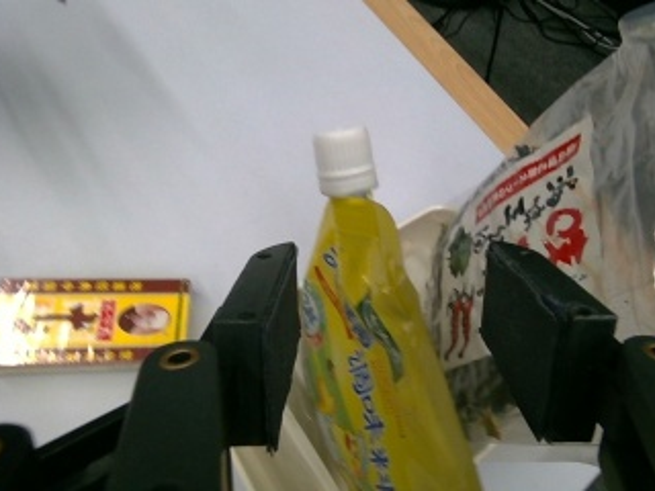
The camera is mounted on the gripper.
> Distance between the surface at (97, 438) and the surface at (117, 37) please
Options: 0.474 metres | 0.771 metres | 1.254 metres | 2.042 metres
0.474 metres
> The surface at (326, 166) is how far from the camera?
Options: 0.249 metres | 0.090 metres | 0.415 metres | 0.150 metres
0.150 metres
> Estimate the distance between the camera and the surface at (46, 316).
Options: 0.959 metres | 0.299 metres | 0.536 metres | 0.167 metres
0.299 metres
